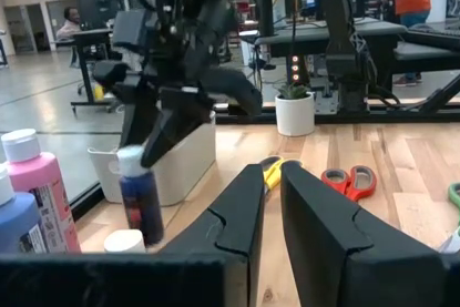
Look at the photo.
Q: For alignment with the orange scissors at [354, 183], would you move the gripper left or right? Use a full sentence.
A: Aligning the TCP with the orange scissors at [354, 183] requires a shift to the right.
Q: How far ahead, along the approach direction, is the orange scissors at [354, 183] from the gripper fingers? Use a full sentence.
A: For the fingertips to be even with the orange scissors at [354, 183], the arm must advance 12.9 inches.
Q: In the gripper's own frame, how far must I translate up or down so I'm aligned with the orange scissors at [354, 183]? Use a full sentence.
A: In the end effector's frame, the vertical correction needed to align with the orange scissors at [354, 183] is 7.8 inches down.
